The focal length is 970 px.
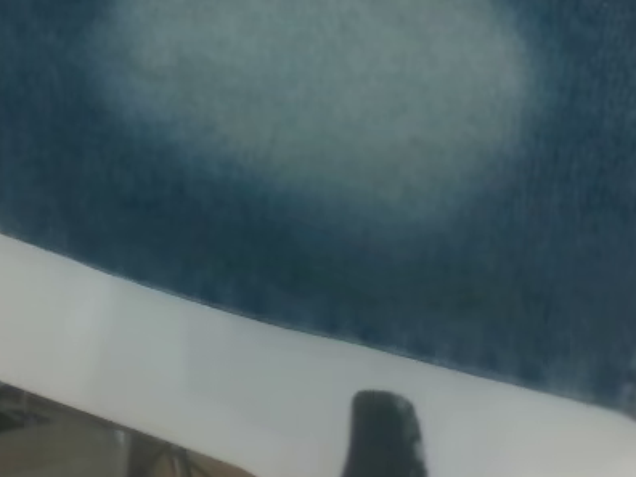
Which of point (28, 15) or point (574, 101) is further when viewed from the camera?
point (28, 15)

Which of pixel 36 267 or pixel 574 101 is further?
pixel 36 267

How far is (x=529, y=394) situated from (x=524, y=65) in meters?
0.10

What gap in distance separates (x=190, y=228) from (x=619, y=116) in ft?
0.54

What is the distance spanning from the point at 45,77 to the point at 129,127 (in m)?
0.05

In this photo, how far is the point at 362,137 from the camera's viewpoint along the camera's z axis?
343mm

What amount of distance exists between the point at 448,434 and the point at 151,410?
296 millimetres

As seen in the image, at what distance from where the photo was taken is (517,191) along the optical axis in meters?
0.32

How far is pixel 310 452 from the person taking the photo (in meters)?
0.36

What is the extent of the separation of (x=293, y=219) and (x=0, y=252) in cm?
15.5

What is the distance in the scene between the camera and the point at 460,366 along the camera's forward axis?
0.33 meters

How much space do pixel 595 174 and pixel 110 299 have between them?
203 millimetres

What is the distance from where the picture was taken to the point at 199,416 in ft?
1.25

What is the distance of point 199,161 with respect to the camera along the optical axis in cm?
37.7

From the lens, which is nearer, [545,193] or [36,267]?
[545,193]

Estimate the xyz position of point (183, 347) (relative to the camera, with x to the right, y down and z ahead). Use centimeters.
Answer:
(-5.3, 4.3, 38.4)

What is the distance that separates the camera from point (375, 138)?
0.34m

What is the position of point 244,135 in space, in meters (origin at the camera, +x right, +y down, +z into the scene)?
(-0.028, -0.039, 0.367)

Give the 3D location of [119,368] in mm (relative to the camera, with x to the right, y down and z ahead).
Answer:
(-81, 53, 400)

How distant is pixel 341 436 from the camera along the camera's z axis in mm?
350

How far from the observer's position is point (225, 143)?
1.217ft
